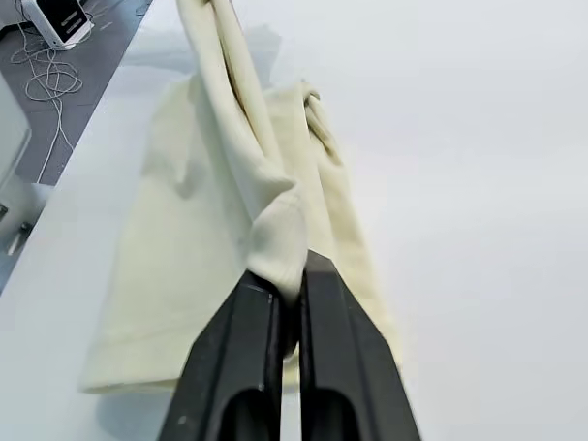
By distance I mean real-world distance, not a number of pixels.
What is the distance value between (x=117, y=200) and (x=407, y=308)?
20.9 cm

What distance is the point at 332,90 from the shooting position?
271 millimetres

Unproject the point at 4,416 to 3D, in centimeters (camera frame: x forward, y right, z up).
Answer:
(13.8, -14.6, -9.8)

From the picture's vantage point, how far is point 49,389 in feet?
0.471

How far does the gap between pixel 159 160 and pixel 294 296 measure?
186 millimetres

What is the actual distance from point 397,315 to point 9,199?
0.269 metres

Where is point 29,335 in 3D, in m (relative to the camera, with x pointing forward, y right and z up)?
(0.161, -0.150, -0.065)

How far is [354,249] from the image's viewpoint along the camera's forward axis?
16.7 centimetres

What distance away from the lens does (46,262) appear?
19.1cm

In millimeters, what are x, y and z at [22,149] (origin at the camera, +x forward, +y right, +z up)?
(211, -193, 50)

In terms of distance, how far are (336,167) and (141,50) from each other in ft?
0.949

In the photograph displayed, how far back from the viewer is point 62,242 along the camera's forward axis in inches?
7.83

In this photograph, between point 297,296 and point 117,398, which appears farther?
point 117,398

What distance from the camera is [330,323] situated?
0.202 feet

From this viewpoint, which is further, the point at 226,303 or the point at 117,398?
the point at 117,398

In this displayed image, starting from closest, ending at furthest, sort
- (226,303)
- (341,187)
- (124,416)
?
(226,303) < (124,416) < (341,187)

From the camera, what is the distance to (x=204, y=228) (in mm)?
181

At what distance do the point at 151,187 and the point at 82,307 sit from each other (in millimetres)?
86

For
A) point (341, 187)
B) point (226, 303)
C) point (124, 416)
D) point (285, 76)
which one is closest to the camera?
point (226, 303)

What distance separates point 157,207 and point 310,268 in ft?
0.509

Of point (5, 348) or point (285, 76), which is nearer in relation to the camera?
point (5, 348)

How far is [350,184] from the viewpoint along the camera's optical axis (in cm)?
20.5

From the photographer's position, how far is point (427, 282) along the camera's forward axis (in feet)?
0.526
